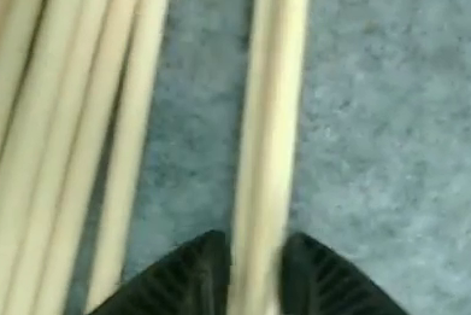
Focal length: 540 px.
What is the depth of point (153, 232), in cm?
11.8
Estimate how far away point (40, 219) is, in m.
0.113
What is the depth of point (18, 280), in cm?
11.3
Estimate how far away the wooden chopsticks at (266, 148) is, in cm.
12.0
